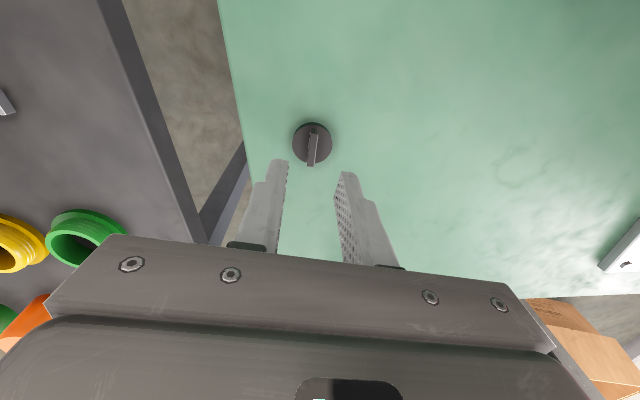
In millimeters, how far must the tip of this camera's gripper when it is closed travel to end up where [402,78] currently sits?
106

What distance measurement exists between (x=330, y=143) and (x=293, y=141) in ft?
0.097

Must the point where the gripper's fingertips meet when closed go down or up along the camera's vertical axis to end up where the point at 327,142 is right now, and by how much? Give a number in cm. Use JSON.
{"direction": "up", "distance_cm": 3.4}

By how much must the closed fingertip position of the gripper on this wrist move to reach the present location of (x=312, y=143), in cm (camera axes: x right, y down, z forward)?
(-0.1, -3.0, 3.5)

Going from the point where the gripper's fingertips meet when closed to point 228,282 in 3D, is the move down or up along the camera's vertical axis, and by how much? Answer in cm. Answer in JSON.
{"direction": "down", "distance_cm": 3.1}

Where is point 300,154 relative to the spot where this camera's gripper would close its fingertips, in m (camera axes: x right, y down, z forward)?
(-0.011, -0.025, 0.053)

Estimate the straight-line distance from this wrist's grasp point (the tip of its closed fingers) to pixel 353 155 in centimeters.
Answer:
7.8

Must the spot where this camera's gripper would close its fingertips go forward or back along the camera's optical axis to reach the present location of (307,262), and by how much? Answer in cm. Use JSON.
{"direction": "back", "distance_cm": 8.6}

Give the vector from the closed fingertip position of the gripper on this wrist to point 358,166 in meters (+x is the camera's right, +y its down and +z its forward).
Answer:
(0.039, -0.018, 0.071)

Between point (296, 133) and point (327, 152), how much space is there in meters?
0.029

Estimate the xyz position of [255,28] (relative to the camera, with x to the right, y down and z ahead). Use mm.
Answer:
(-42, -112, 164)

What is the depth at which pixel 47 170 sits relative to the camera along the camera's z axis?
0.192 m

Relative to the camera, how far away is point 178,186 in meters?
0.217

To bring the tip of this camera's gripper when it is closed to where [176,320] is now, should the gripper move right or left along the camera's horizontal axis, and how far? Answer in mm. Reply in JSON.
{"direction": "left", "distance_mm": 23}

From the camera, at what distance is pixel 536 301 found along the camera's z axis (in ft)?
5.029

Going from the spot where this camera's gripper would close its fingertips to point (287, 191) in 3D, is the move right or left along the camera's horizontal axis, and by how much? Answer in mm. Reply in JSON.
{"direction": "left", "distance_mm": 26}

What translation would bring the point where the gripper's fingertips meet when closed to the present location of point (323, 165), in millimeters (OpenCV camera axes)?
(8, -18, 69)

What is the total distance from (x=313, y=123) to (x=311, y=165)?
1.28 inches

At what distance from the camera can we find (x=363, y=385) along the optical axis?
43mm

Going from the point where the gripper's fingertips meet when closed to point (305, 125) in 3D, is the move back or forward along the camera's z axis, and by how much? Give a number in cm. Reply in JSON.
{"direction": "forward", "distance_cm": 4.1}
